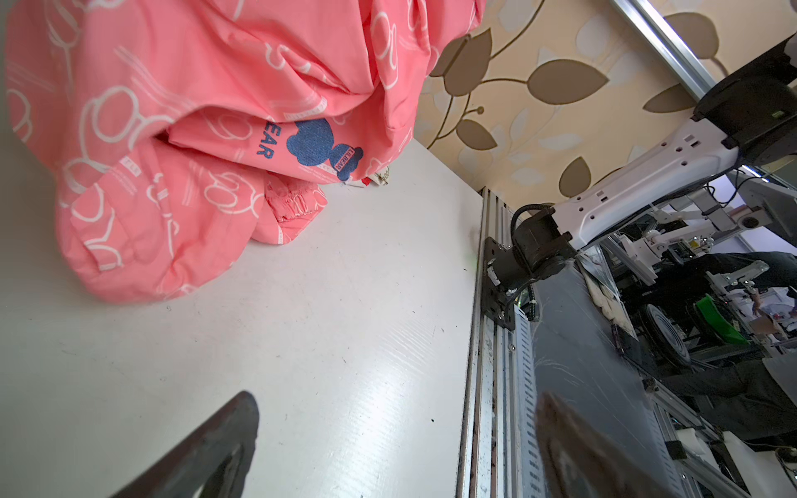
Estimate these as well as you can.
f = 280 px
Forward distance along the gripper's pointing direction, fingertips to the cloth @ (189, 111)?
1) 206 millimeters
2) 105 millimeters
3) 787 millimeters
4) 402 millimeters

2)

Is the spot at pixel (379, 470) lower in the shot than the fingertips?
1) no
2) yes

2)

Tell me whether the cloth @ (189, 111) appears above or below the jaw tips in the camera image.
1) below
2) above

2)

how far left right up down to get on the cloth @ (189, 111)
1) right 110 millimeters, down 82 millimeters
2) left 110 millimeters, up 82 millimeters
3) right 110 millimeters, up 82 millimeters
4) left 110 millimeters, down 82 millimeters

2)

